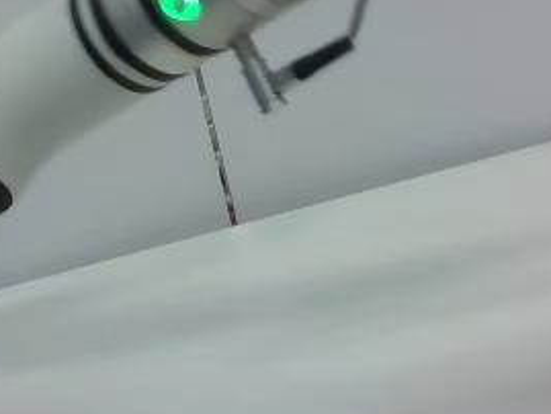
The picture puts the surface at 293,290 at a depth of 778 millimeters.
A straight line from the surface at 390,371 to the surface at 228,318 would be 143 millimeters long.
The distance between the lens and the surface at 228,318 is 762 millimeters.
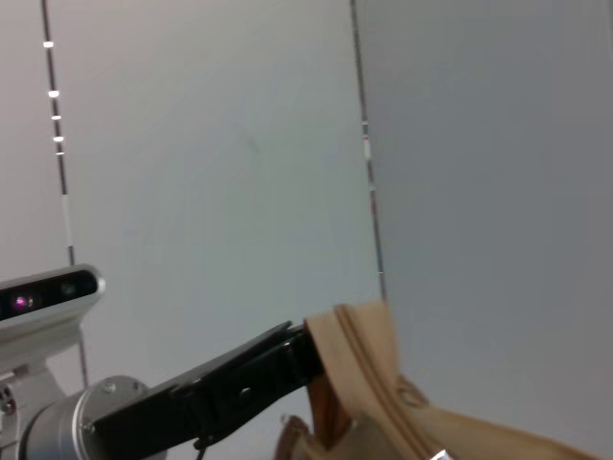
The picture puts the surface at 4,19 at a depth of 657 millimeters.
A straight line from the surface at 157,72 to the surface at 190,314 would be 305 millimeters long.
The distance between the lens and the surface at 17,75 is 666 millimeters.
